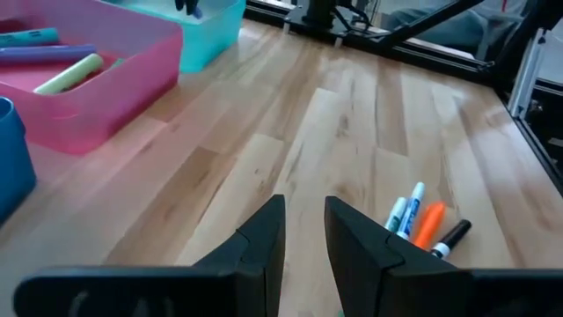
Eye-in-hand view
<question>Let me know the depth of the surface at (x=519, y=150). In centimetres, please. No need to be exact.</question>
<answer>Around 39 centimetres.</answer>
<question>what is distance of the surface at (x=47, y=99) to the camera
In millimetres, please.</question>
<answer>Close to 205 millimetres.</answer>
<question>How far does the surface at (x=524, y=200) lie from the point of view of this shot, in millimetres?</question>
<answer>Maybe 315 millimetres.</answer>
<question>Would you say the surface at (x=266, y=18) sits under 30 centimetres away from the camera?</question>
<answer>no</answer>
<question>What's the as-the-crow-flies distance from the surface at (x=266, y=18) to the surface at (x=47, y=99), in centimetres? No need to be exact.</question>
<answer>I get 47 centimetres.</answer>
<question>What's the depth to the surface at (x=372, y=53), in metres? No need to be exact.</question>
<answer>Maybe 0.56 metres.</answer>
